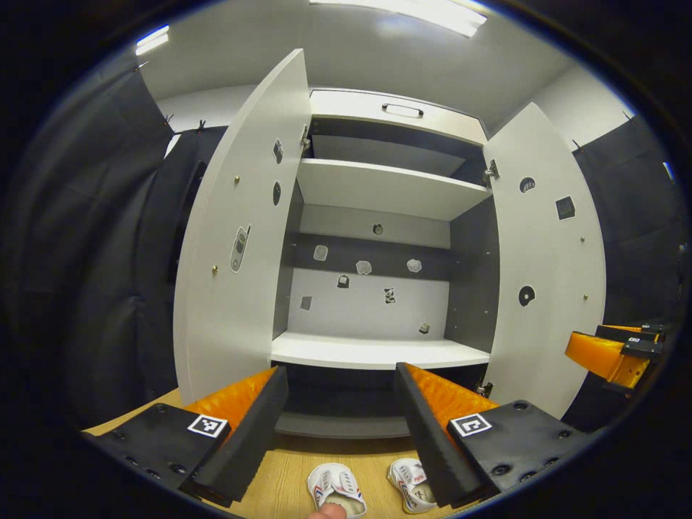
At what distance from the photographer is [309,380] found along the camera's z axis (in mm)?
593

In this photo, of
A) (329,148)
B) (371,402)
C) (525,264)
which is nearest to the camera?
(525,264)

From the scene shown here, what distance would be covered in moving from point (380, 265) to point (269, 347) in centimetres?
41.5

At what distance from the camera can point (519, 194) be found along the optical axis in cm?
32.7

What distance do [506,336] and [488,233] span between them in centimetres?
26.5

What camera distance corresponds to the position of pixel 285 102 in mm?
259

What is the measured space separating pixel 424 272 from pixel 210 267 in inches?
24.09

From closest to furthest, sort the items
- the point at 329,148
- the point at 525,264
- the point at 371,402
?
the point at 525,264
the point at 371,402
the point at 329,148

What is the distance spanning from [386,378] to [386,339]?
156 millimetres

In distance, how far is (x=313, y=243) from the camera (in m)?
0.659

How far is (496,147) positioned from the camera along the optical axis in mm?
378

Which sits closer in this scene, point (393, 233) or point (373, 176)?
point (373, 176)

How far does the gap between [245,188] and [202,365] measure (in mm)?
191

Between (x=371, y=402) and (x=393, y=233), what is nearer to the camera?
(x=371, y=402)

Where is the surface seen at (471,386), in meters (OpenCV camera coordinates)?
(0.285, 0.322, 0.386)

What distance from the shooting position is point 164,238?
28.69 inches

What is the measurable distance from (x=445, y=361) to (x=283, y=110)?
1.814 feet

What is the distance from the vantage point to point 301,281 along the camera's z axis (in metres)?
0.648

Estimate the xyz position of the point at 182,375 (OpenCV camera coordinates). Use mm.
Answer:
(-122, 98, 118)

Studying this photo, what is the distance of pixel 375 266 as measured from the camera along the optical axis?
0.662m

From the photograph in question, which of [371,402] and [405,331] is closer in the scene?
[371,402]

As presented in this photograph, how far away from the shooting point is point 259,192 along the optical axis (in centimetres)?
24.9

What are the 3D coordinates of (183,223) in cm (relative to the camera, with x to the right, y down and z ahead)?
(-69.0, -17.6, 79.4)
